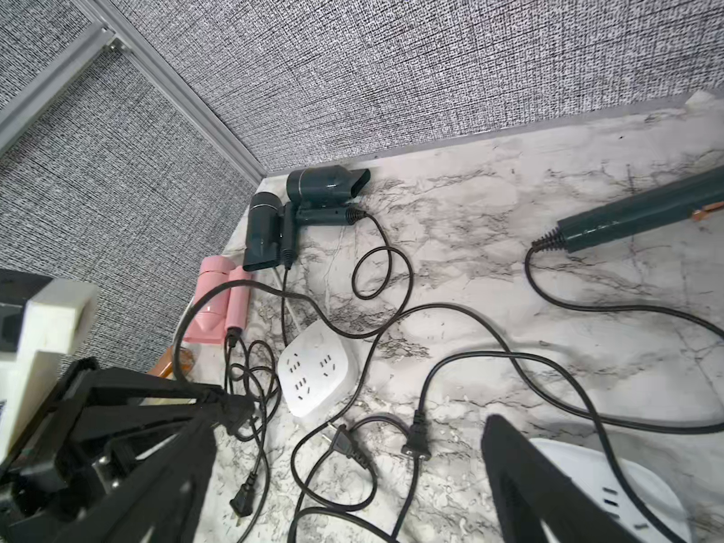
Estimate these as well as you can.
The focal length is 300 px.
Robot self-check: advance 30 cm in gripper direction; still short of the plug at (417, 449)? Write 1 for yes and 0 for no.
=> 0
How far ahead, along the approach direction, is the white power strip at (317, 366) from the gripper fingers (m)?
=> ~0.232 m
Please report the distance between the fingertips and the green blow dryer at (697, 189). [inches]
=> ~14.2 in
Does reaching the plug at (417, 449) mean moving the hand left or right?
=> right
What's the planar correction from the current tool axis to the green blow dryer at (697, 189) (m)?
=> right 0.298 m, up 0.024 m
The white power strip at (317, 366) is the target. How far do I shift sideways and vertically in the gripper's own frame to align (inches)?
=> left 1.7 in, down 7.8 in
